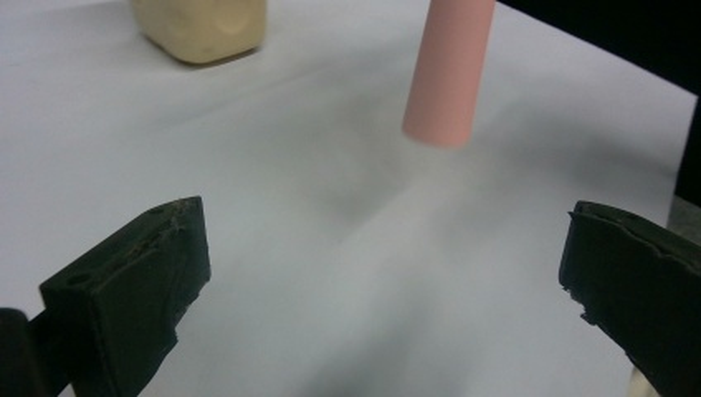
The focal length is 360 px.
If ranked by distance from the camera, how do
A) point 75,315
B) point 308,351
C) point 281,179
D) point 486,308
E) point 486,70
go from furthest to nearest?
point 486,70, point 281,179, point 486,308, point 308,351, point 75,315

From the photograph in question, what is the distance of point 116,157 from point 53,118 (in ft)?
0.17

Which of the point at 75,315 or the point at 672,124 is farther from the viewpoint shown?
the point at 672,124

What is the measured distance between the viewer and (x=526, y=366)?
170 millimetres

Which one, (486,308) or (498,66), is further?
(498,66)

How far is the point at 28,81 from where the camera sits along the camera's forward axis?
0.23 meters

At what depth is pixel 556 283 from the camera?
20.6cm

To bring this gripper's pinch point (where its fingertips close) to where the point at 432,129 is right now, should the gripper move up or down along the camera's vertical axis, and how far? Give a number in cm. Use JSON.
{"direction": "up", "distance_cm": 3.7}

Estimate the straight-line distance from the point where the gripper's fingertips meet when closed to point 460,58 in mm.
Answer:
77

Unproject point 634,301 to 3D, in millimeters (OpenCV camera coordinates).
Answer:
(55, 20, 70)

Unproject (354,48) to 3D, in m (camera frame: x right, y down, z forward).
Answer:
(0.004, -0.143, 0.340)

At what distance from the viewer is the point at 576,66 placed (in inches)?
16.18

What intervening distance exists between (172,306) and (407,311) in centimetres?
12.7

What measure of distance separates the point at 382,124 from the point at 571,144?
0.17 m

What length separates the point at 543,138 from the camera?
0.30 m

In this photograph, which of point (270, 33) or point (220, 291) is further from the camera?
point (270, 33)

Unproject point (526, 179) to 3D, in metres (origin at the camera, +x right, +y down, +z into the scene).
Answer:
(0.129, -0.014, 0.262)

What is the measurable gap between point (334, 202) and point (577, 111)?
10.85 inches

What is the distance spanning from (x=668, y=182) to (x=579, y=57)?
0.693 feet

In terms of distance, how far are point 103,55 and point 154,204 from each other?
0.503 ft

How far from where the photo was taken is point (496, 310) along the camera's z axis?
187 millimetres

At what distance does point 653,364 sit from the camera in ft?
0.22

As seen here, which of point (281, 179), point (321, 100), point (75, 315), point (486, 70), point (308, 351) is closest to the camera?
point (75, 315)

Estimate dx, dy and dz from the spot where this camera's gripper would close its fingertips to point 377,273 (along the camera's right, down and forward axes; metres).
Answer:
(0.005, 0.032, 0.074)

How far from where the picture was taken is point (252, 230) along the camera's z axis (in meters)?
0.19

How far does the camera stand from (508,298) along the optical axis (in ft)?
0.63

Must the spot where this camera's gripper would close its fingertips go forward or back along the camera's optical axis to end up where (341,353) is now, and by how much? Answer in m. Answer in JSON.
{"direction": "forward", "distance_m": 0.045}
